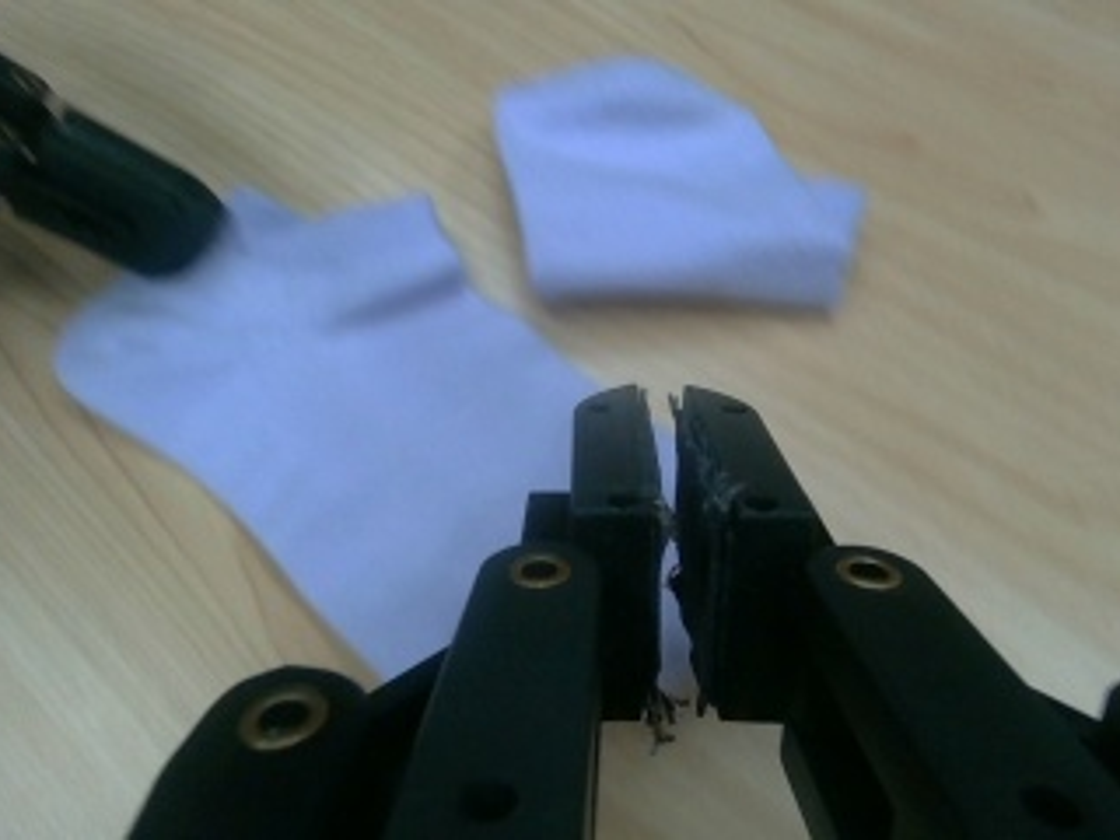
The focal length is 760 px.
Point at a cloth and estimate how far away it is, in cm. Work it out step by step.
Pixel: (663, 204)
Edge pixels: (510, 176), (857, 186)
Apparent size = sqrt((857 - 510)^2 + (186 - 176)^2) = 347 px
Real size ≈ 9.6 cm
Distance from the camera = focal length * real size / apparent size = 760 * 9.6 / 347 = 21.0 cm
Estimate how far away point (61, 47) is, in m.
0.25
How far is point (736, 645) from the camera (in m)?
0.08
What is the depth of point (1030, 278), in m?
0.22
